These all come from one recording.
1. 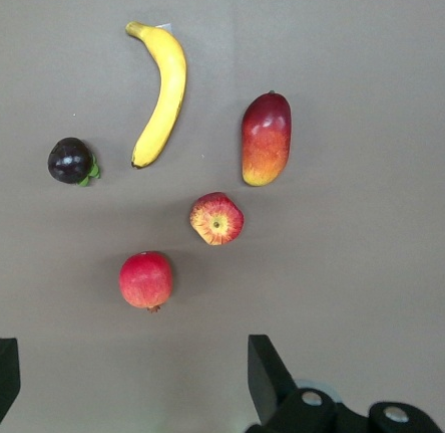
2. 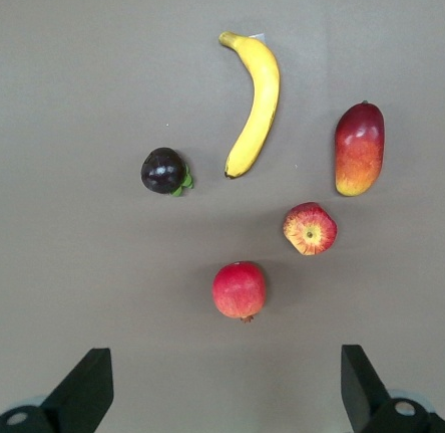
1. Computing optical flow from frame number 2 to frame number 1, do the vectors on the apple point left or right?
left
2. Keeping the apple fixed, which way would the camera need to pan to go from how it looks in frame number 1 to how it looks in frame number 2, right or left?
left
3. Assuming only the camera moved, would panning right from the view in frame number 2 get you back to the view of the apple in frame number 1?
yes
